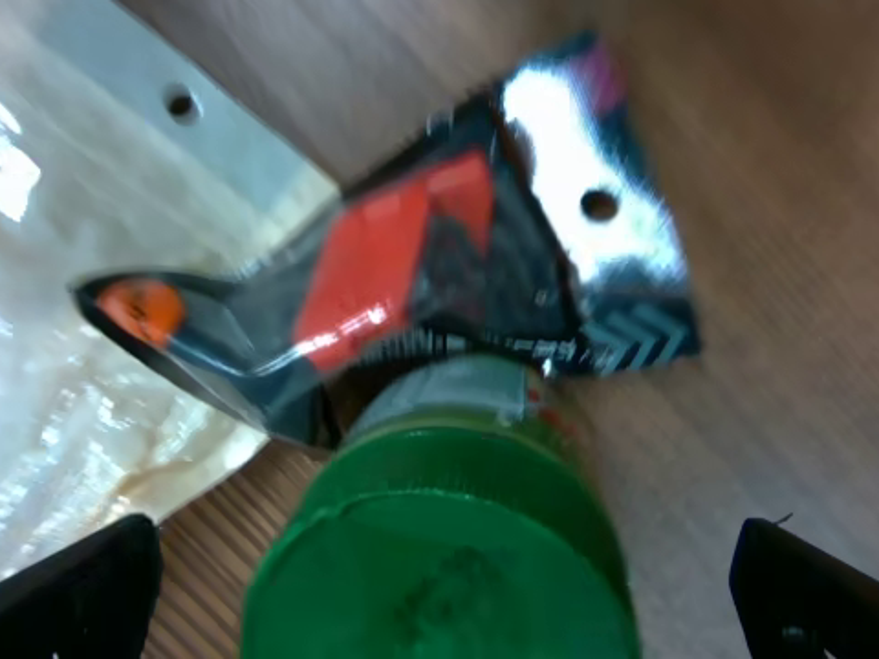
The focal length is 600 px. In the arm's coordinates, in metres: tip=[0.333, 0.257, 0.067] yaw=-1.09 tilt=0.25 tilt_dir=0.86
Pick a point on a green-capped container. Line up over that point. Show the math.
Green-capped container: at (445, 557)
Where the gripper would land: (445, 546)
Error right in the image ≈ 0.000 m
Error up in the image ≈ 0.001 m
Image right, in the arm's axes = (cos(yaw), sin(yaw)) = (cos(-1.09), sin(-1.09)) = (0.462, -0.887)
Image up, in the arm's axes = (-sin(yaw), cos(yaw)) = (0.887, 0.462)
Move = error right × image right + error up × image up = 0.000 × (0.462, -0.887) + 0.001 × (0.887, 0.462) = (0.001, 0.000) m
Goal = tip + move = (0.333, 0.257) + (0.001, 0.000) = (0.334, 0.257) m
Distance to move = √(0.001² + 0.000²) = 0.001 m
Lined up to begin with (within 0.02 m)? 0.001 < 0.02, so yes
